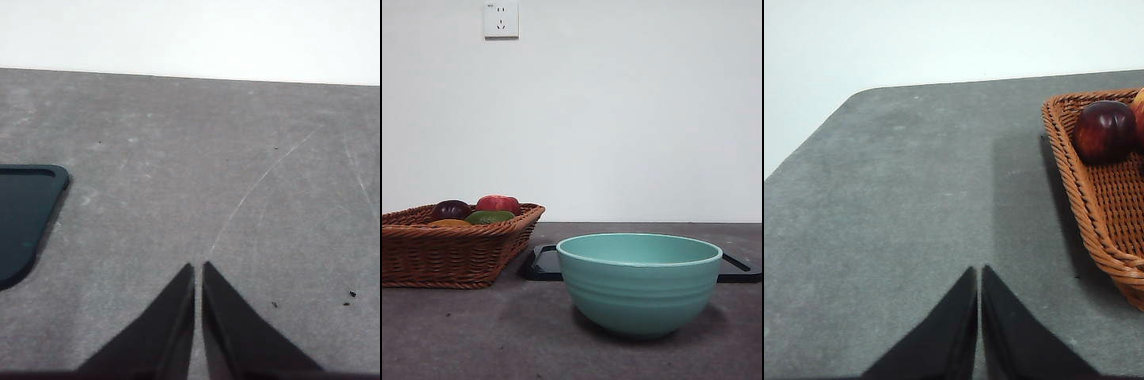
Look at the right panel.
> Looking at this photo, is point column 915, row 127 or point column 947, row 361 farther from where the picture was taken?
Point column 915, row 127
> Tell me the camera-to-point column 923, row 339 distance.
Around 7.9 centimeters
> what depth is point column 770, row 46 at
Around 70.0 centimeters
